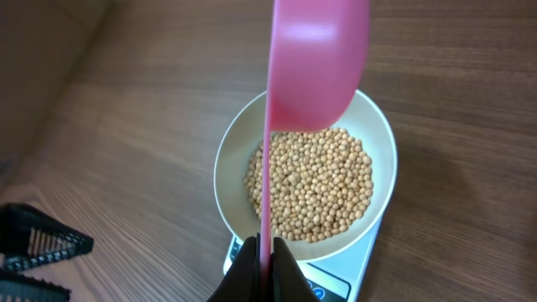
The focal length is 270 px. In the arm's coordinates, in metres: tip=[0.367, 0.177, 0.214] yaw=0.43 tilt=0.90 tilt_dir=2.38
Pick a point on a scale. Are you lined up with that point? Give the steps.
Scale: pixel (332, 273)
Where the gripper would land if lowered vertically: (337, 256)
Offset right in the image ≈ -0.020 m
Offset up in the image ≈ -0.015 m
Image right, in the arm's axes = (cos(yaw), sin(yaw)) = (cos(0.43), sin(0.43)) = (0.909, 0.417)
Image up, in the arm's axes = (-sin(yaw), cos(yaw)) = (-0.417, 0.909)
Move = offset right × image right + offset up × image up = -0.020 × (0.909, 0.417) + (-0.015) × (-0.417, 0.909) = (-0.012, -0.022) m
Goal = tip + move = (0.367, 0.177) + (-0.012, -0.022) = (0.355, 0.155) m
Length of the move = √((-0.012)² + (-0.022)²) = 0.025 m
Lined up (within 0.02 m)? 0.025 ≥ 0.02, so no
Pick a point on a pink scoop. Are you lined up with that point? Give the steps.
Pink scoop: pixel (320, 26)
Where the gripper would land if lowered vertically: (337, 256)
Offset right in the image ≈ 0.029 m (as if seen from straight overhead; perspective puts the point's pixel left of the landing spot)
Offset up in the image ≈ 0.076 m
Image right, in the arm's axes = (cos(yaw), sin(yaw)) = (cos(0.43), sin(0.43)) = (0.909, 0.417)
Image up, in the arm's axes = (-sin(yaw), cos(yaw)) = (-0.417, 0.909)
Move = offset right × image right + offset up × image up = 0.029 × (0.909, 0.417) + 0.076 × (-0.417, 0.909) = (-0.005, 0.081) m
Goal = tip + move = (0.367, 0.177) + (-0.005, 0.081) = (0.362, 0.258) m
Length of the move = √((-0.005)² + 0.081²) = 0.081 m
Lined up (within 0.02 m)? 0.081 ≥ 0.02, so no
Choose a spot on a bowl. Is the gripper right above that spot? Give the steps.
Bowl: pixel (364, 121)
Where the gripper would land if lowered vertically: (337, 256)
Offset right in the image ≈ 0.031 m
Offset up in the image ≈ 0.117 m
Image right, in the arm's axes = (cos(yaw), sin(yaw)) = (cos(0.43), sin(0.43)) = (0.909, 0.417)
Image up, in the arm's axes = (-sin(yaw), cos(yaw)) = (-0.417, 0.909)
Move = offset right × image right + offset up × image up = 0.031 × (0.909, 0.417) + 0.117 × (-0.417, 0.909) = (-0.021, 0.119) m
Goal = tip + move = (0.367, 0.177) + (-0.021, 0.119) = (0.346, 0.296) m
Length of the move = √((-0.021)² + 0.119²) = 0.121 m
Lined up (within 0.02 m)? 0.121 ≥ 0.02, so no
